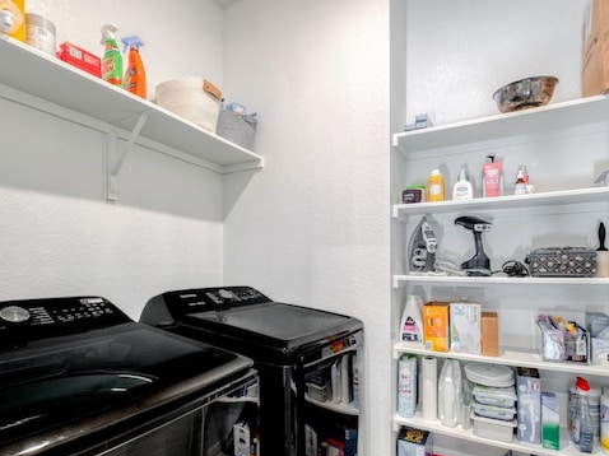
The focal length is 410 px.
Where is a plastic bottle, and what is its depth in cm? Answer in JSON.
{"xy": [584, 418], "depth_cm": 155.0}
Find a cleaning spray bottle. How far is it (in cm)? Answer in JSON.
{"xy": [134, 66], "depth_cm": 150.5}
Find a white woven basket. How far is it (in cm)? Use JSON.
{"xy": [191, 99], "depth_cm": 166.4}
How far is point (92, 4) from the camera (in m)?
1.58
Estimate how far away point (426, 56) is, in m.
1.99
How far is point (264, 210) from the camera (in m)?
2.10
